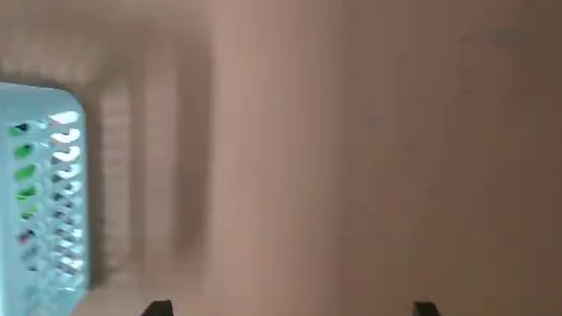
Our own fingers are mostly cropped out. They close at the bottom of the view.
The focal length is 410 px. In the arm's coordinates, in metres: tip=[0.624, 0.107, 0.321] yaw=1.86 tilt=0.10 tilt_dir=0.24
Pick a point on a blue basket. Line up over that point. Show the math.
Blue basket: pixel (34, 125)
Spot straight below the gripper: (313, 152)
Error right in the picture ≈ -0.241 m
Error up in the picture ≈ 0.047 m
Picture right, in the arm's axes = (cos(yaw), sin(yaw)) = (cos(1.86), sin(1.86)) = (-0.285, 0.958)
Picture up, in the arm's axes = (-sin(yaw), cos(yaw)) = (-0.958, -0.285)
Move = error right * picture right + error up * picture up = -0.241 * (-0.285, 0.958) + 0.047 * (-0.958, -0.285) = (0.024, -0.244) m
New position = tip + move = (0.624, 0.107) + (0.024, -0.244) = (0.648, -0.137) m
Distance to move = sqrt(0.024^2 + (-0.244)^2) = 0.245 m
Lined up before the move (within 0.02 m)? 0.245 >= 0.02, so no
